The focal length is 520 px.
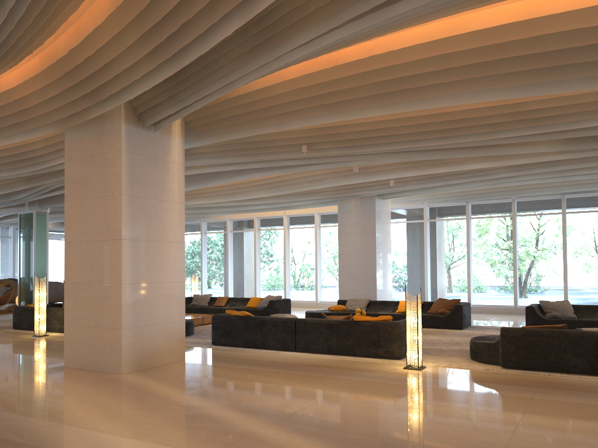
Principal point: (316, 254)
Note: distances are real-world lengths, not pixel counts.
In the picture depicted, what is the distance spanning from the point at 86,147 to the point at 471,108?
5765mm

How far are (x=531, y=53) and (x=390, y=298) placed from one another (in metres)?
10.9

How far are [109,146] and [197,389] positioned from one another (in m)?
3.69

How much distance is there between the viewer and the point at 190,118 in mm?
8259

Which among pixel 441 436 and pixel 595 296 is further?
pixel 595 296

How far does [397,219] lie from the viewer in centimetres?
1776

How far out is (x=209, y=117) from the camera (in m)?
8.09

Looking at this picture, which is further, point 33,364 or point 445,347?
point 445,347

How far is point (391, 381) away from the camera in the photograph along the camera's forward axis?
6.55 meters

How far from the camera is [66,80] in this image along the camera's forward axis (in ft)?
21.5

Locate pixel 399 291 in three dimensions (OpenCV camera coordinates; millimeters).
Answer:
(2808, 1282, 17686)

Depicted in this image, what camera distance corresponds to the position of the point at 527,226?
51.6 ft

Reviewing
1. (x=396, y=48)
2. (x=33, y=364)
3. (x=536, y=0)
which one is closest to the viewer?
(x=536, y=0)

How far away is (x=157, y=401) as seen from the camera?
224 inches

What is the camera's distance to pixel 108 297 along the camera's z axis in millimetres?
7318

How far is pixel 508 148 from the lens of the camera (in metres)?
9.32

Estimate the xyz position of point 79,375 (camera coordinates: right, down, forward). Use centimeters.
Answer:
(-326, 168, 710)

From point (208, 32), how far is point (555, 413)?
4.94 meters

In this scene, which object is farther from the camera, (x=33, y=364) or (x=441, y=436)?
(x=33, y=364)

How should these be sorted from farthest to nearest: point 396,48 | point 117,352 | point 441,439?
1. point 117,352
2. point 396,48
3. point 441,439

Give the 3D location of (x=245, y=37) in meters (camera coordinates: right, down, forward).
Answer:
(-0.72, -2.17, 5.19)

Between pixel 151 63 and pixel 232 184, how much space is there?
9.23 meters

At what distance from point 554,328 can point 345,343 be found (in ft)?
10.2
